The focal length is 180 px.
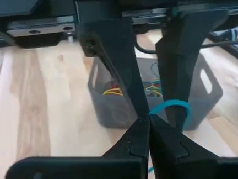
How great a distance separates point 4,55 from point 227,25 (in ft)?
1.586

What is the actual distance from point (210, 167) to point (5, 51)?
0.541 metres

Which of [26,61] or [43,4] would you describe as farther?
[26,61]

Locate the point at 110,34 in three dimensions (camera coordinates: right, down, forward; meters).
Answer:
(-0.004, -0.029, 0.097)

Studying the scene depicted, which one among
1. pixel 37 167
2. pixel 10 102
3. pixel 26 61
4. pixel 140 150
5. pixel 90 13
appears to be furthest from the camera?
pixel 26 61

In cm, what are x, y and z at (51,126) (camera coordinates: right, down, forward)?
(-11.1, 6.0, 30.2)

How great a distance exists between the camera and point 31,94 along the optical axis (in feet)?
1.171

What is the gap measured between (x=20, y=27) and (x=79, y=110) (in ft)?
0.789

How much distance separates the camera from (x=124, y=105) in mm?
253

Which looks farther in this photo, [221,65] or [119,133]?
[221,65]

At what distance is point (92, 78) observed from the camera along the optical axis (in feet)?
0.902

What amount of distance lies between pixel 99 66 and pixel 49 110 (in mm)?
118

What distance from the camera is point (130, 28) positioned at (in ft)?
0.318

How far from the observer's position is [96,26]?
0.310 feet

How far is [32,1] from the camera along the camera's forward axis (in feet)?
0.294

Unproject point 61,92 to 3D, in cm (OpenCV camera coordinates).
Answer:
(-11.1, 0.6, 36.2)

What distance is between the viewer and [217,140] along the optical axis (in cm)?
28.2

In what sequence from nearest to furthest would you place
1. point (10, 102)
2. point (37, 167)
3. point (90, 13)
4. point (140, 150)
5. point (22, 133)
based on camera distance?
point (37, 167) < point (140, 150) < point (90, 13) < point (22, 133) < point (10, 102)

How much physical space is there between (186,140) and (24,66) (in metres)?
0.436

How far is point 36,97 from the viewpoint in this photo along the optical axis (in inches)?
13.81

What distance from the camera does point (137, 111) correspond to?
0.111 metres

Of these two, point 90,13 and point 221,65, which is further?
point 221,65

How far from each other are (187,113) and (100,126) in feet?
0.686
